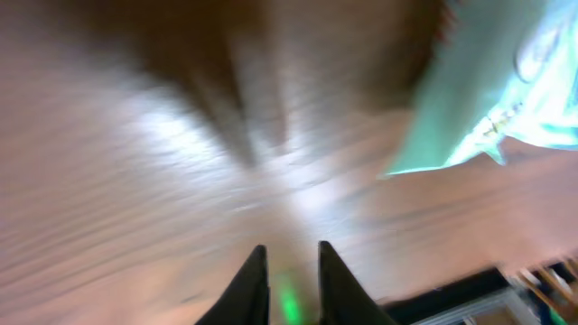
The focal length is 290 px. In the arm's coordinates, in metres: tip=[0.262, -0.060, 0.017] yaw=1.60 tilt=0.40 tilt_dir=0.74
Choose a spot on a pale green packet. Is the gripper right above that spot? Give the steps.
Pale green packet: at (472, 89)
Going straight down, the gripper lands at: (264, 194)
Error right in the picture ≈ 0.078 m
Error up in the picture ≈ 0.038 m
Picture right, in the arm's axes = (cos(yaw), sin(yaw)) = (cos(1.60), sin(1.60)) = (-0.029, 1.000)
Picture up, in the arm's axes = (-sin(yaw), cos(yaw)) = (-1.000, -0.029)
Move = error right × picture right + error up × picture up = 0.078 × (-0.029, 1.000) + 0.038 × (-1.000, -0.029) = (-0.040, 0.077) m
New position = tip + move = (0.262, -0.060) + (-0.040, 0.077) = (0.222, 0.017) m
Distance to move = √((-0.040)² + 0.077²) = 0.087 m
Lined up (within 0.02 m)? 0.087 ≥ 0.02, so no
